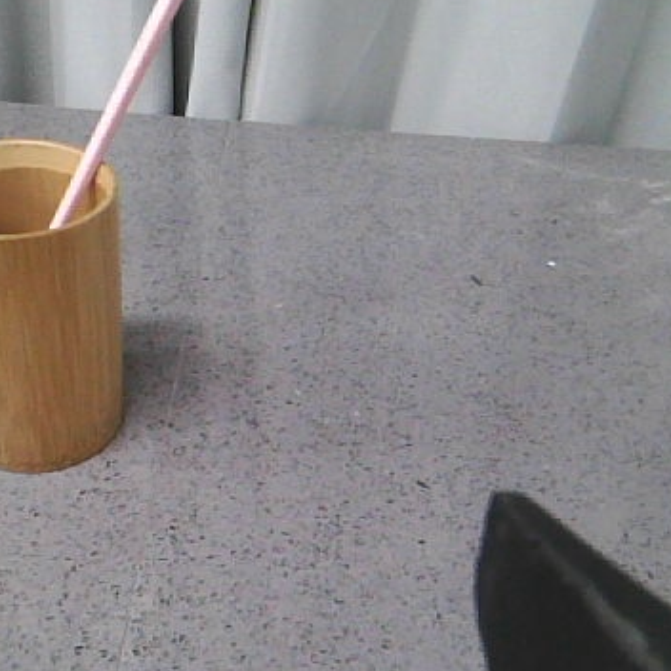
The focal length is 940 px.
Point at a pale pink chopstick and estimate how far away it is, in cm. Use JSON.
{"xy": [126, 86], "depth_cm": 38.4}
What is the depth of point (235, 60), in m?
0.698
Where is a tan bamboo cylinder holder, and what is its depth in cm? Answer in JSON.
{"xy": [21, 309], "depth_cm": 36.6}
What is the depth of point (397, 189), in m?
0.645
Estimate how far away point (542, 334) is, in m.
0.525
